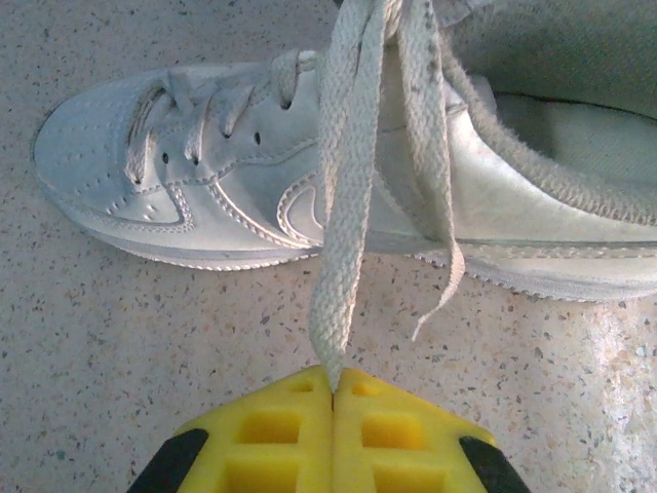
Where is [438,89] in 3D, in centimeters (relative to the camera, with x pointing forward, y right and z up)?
(7.6, 2.1, 3.0)

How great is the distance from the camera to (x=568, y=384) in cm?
16.0

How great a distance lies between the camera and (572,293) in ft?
0.492

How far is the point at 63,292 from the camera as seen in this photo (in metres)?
0.211

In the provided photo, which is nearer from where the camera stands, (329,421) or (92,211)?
(329,421)

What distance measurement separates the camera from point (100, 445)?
0.188 meters

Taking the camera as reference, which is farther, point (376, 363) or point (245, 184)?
point (376, 363)

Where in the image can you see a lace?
[344, 205]

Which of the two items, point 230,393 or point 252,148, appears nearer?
point 252,148

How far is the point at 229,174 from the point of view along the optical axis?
127 millimetres

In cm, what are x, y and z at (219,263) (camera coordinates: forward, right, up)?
(17.7, -4.8, -0.8)

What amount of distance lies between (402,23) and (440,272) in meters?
0.123

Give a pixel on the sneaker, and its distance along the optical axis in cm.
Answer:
(206, 175), 12.9 cm

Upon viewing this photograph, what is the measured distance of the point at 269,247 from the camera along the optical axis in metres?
0.154

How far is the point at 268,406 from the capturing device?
7.2cm

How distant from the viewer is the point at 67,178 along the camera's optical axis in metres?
0.159

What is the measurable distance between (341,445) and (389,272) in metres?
0.126

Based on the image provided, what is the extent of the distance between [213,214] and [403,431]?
9.9 centimetres

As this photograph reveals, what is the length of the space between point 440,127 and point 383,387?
53 millimetres
